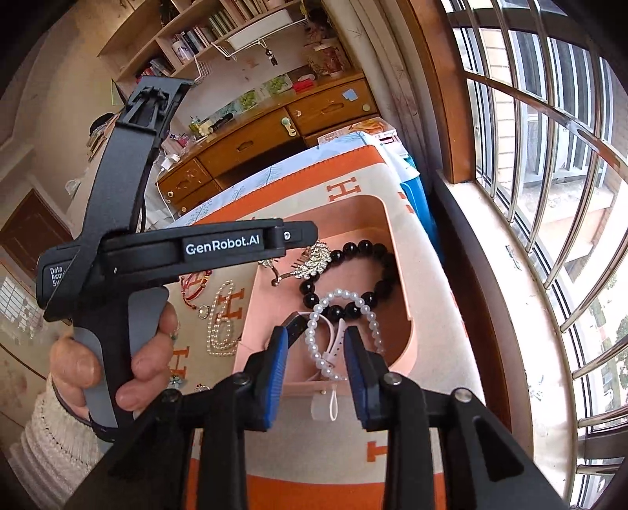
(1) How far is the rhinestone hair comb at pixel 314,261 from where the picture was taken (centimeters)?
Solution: The camera is 23.0 cm from the rhinestone hair comb at pixel 314,261.
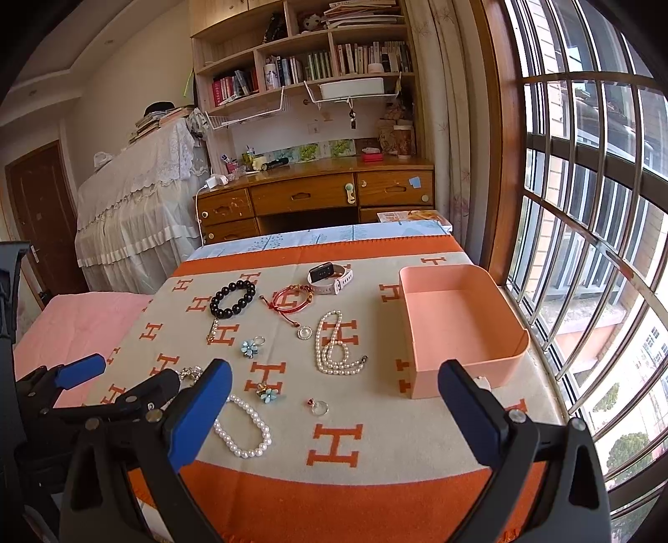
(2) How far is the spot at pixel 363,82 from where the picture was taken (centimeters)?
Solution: The camera is 92.2 cm from the spot at pixel 363,82.
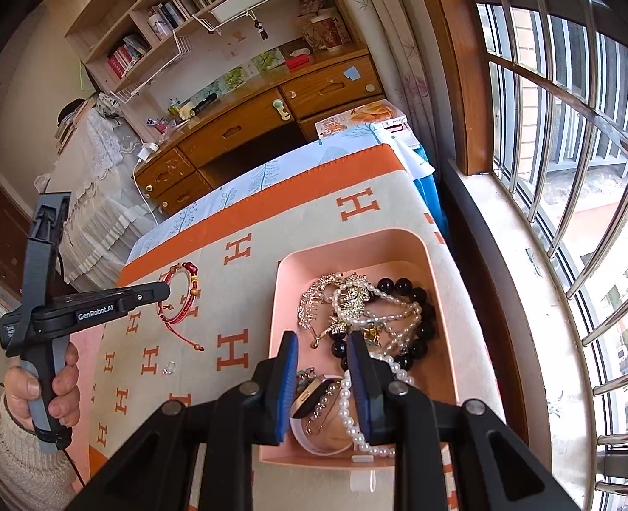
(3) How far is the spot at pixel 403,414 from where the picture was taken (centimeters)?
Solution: The camera is 6.1 cm from the spot at pixel 403,414.
